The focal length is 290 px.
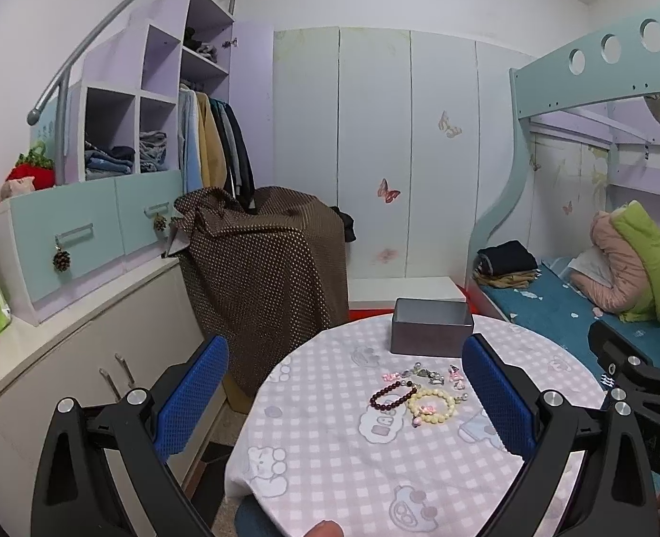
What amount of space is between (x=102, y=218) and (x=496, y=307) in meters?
1.565

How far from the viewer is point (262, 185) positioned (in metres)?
1.488

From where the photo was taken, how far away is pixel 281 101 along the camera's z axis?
1.384 meters

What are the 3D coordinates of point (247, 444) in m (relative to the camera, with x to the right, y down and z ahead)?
(-0.108, 0.227, 0.316)

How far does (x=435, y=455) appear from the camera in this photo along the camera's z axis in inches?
11.21

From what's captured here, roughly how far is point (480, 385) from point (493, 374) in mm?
11

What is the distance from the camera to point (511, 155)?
1350mm

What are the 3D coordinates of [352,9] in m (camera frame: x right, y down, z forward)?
(0.105, -1.453, 1.157)

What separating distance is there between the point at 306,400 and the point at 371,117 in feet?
4.646

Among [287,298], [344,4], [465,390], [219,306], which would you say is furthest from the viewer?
[344,4]

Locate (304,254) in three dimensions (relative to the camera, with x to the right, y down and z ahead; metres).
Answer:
(-0.075, -0.041, 0.863)

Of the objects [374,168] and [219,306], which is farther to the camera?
[374,168]

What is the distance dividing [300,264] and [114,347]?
0.587 meters

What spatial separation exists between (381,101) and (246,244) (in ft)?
3.514

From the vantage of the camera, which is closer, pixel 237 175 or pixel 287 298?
pixel 287 298

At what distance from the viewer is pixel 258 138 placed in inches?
55.19

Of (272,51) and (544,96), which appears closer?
(544,96)

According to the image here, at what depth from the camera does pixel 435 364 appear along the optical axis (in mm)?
458

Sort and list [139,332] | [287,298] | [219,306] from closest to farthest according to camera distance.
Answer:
[139,332]
[287,298]
[219,306]

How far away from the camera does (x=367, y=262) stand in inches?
65.25

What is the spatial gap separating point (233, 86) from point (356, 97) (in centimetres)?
67.2

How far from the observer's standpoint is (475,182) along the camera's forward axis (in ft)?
4.713

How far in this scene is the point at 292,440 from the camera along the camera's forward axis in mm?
326
